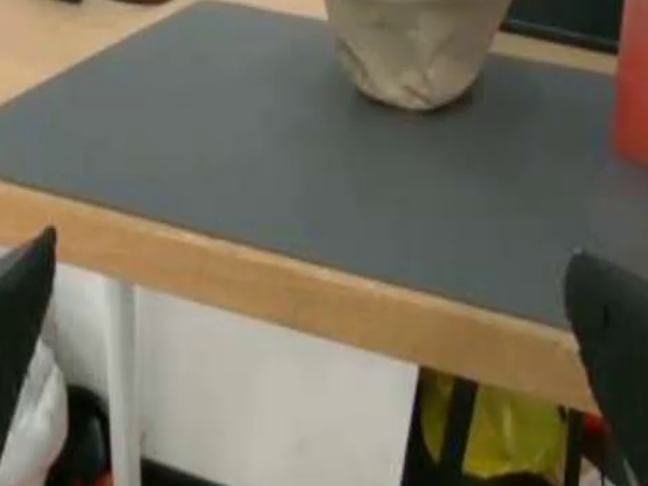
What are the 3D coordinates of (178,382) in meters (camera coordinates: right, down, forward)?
(-0.263, 0.187, 1.169)

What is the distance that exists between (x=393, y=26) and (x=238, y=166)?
0.120 m

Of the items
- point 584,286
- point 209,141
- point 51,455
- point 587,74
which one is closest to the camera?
point 584,286

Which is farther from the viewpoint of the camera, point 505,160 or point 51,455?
point 51,455

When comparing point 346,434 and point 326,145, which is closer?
point 326,145

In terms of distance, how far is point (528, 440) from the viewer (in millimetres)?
1246

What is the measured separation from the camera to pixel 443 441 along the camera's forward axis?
1.244m

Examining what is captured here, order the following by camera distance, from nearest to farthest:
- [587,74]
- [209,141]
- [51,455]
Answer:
1. [209,141]
2. [587,74]
3. [51,455]

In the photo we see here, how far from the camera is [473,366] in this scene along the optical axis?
0.920ft

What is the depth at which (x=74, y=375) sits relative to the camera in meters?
1.187

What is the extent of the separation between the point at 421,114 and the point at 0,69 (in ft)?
0.929

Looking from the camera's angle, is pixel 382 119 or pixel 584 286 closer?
pixel 584 286

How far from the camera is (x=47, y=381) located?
94.6 centimetres

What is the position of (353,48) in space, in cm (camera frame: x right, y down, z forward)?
(1.7, -9.2, 42.8)

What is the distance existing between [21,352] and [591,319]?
0.101 meters

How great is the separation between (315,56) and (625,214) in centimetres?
25.3

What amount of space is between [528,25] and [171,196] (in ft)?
1.622

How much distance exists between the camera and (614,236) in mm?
346

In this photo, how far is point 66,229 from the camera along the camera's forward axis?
0.302 meters

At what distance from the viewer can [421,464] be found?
4.066ft

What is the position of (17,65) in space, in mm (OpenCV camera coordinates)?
(-210, -92, 438)

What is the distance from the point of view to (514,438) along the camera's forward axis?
1.245m

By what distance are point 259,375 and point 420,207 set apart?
0.825 m
